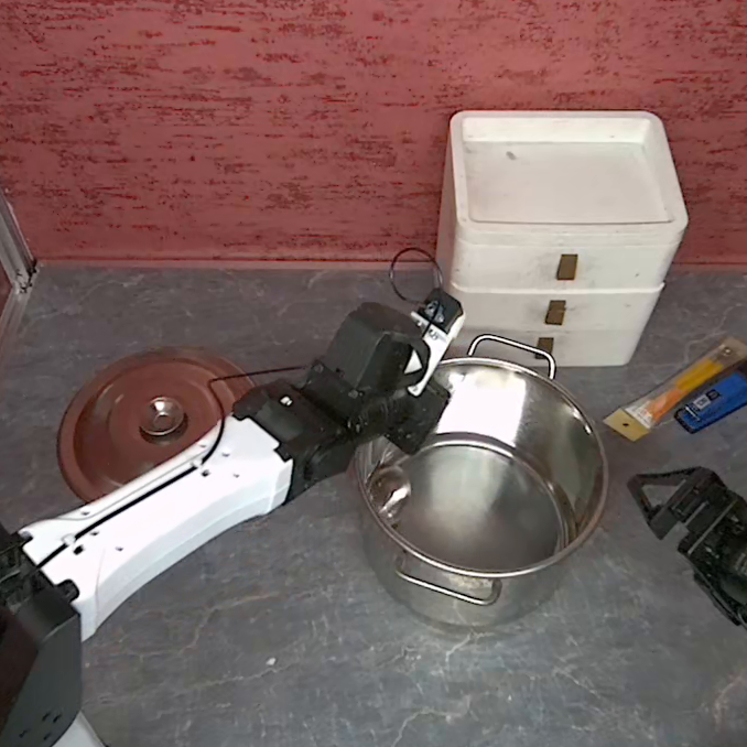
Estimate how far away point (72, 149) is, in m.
1.108
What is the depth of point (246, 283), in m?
1.214
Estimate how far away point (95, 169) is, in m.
1.132
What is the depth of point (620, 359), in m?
1.113
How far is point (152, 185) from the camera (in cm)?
115.6
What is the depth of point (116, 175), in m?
1.145
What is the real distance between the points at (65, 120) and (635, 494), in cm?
85.5
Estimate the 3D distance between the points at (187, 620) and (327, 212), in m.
0.604
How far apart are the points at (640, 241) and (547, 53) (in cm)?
26.4
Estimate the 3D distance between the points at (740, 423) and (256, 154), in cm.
75.2
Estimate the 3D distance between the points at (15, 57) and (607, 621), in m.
0.980
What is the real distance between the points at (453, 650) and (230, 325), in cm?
55.3
